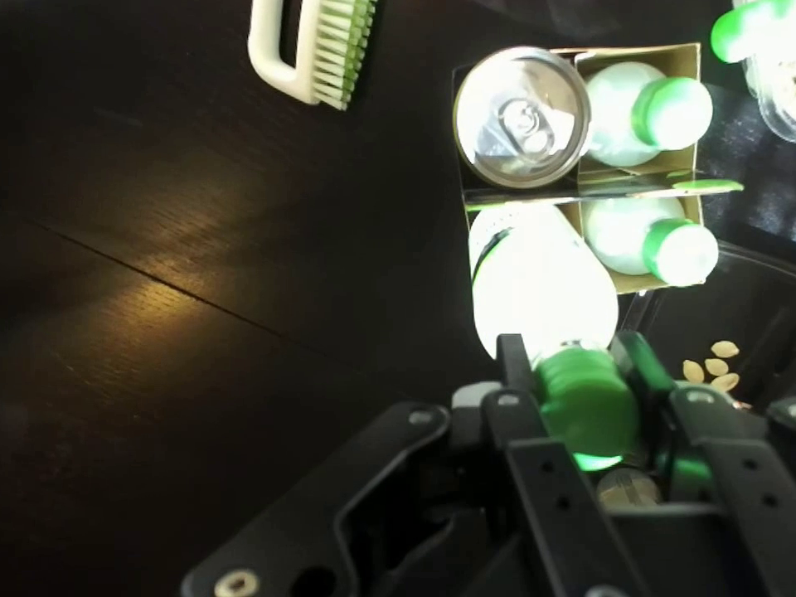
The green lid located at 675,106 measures 2.9 cm across.
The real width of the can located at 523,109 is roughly 5.5 cm.
